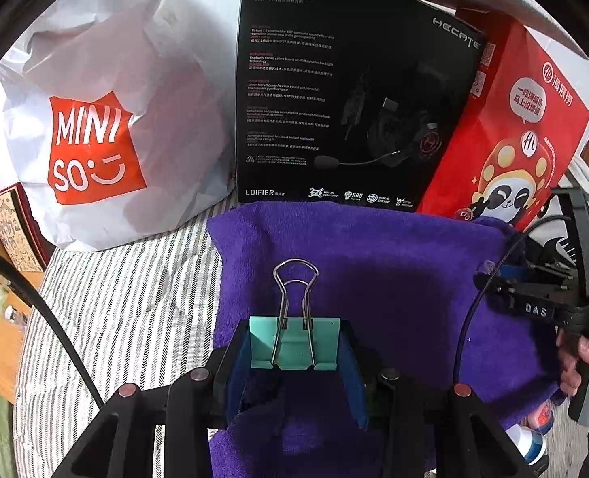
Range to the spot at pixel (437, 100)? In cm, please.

Roughly 17.4cm.

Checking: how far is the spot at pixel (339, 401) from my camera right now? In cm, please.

Roughly 13.7cm.

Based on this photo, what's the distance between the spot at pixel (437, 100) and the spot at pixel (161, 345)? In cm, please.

Roughly 30.8cm.

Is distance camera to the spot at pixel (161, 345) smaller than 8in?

Yes.

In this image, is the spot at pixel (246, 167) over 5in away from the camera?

Yes.

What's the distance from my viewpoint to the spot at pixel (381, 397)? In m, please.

Roughly 0.065m.

